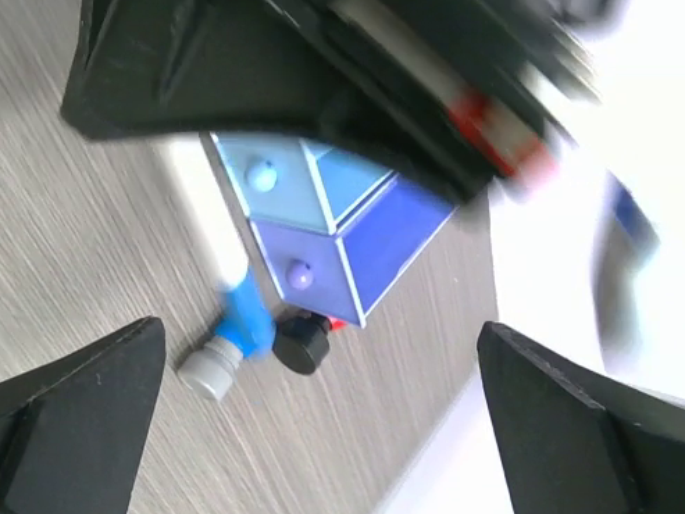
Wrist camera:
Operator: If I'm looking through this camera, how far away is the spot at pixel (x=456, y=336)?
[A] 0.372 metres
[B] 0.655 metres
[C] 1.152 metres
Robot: [B] 0.655 metres
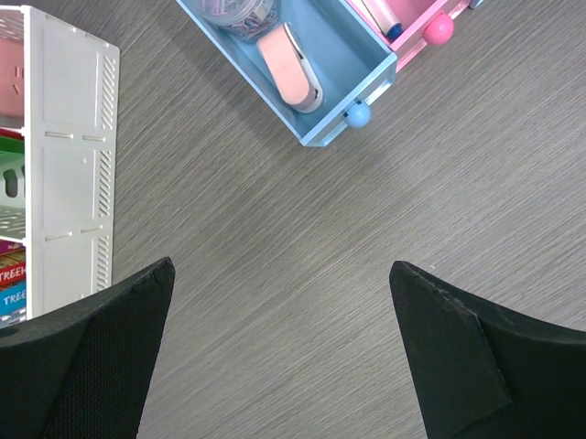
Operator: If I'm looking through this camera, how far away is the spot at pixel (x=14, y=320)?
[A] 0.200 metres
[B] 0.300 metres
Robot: [B] 0.300 metres
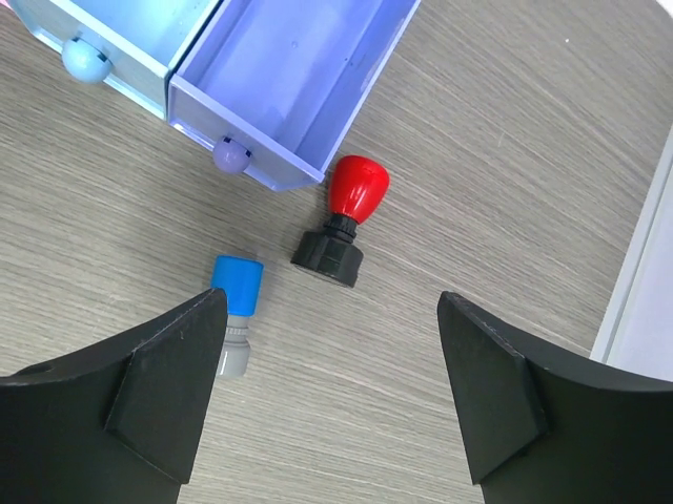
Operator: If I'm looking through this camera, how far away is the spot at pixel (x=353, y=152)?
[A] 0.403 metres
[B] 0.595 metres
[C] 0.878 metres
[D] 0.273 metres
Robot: [D] 0.273 metres
